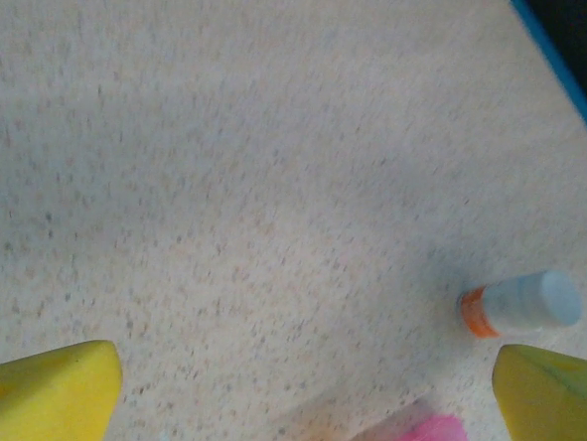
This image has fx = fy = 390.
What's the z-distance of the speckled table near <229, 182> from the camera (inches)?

It's 11.8 inches away.

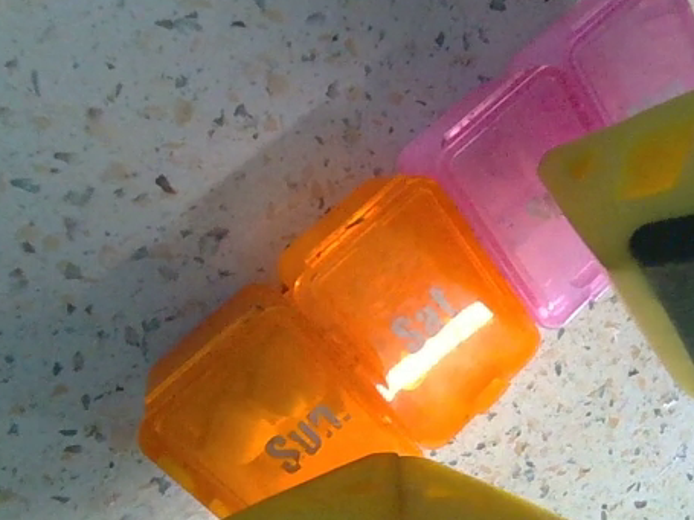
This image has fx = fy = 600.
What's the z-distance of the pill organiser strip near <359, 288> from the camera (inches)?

It's 3.5 inches away.

